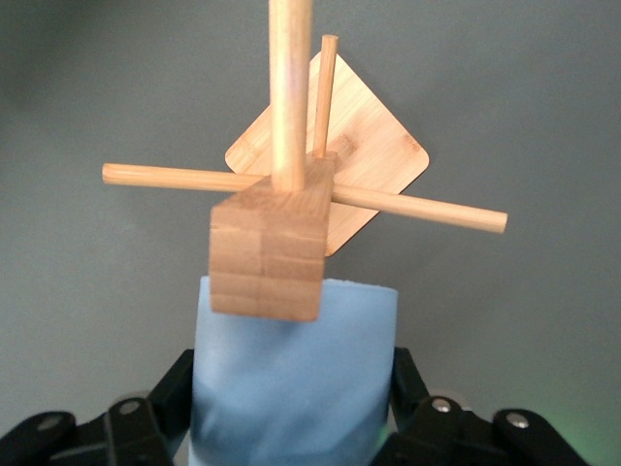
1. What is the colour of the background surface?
The background surface is grey.
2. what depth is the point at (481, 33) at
About 37.7 centimetres
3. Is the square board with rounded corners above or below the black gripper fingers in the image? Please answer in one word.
Above.
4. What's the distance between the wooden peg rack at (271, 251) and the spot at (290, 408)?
About 5.9 centimetres
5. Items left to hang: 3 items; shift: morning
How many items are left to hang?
3 items
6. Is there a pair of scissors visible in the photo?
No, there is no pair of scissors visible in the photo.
